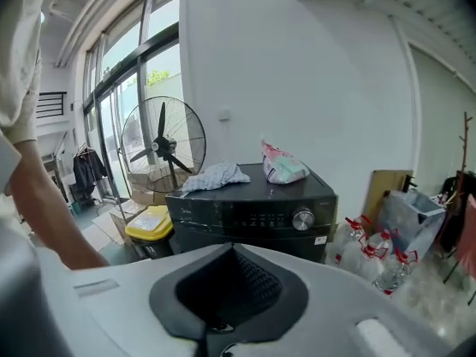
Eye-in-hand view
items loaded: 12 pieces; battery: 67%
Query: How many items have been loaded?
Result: 12 pieces
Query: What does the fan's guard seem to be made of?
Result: Thin metal wire
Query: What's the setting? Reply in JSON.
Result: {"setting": "indoor room with white walls and tall windows"}
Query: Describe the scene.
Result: A black front-loading appliance with a control panel stands against a white wall, with a patterned cloth and a colourful plastic packet on top. To its left are a large black fan, a yellow-lidded bin and tall windows, and someone's arm reaches in at the left edge. On the right are clear plastic containers with red tops and a greyish bin on the floor.
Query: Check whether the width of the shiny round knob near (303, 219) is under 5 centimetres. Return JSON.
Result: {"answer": false}
